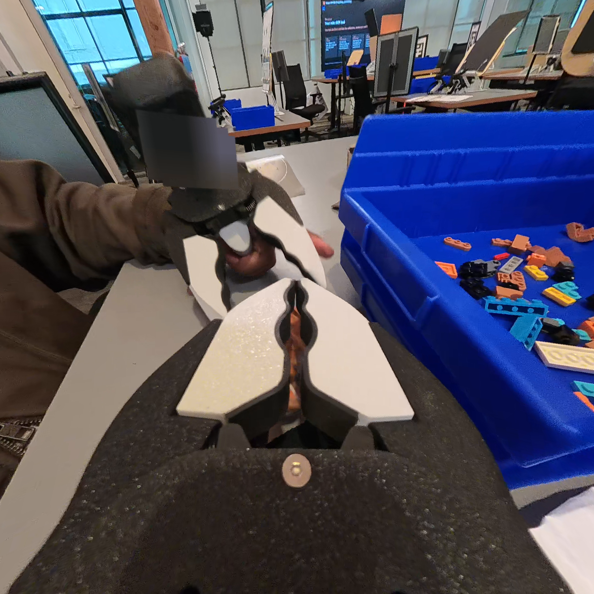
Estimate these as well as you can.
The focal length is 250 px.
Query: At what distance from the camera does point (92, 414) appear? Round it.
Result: 19 cm
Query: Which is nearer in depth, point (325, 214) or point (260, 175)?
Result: Point (260, 175)
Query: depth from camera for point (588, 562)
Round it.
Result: 10 cm
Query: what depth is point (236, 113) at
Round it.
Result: 161 cm
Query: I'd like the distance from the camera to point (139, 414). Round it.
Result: 6 cm
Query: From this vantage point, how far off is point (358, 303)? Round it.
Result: 26 cm
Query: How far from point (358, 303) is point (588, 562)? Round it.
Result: 19 cm
